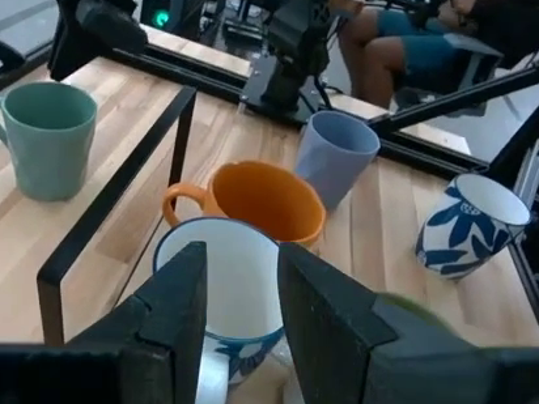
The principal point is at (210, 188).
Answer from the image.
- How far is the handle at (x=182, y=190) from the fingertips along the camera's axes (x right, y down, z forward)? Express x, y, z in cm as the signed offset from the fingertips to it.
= (-3.0, -1.8, 20.6)
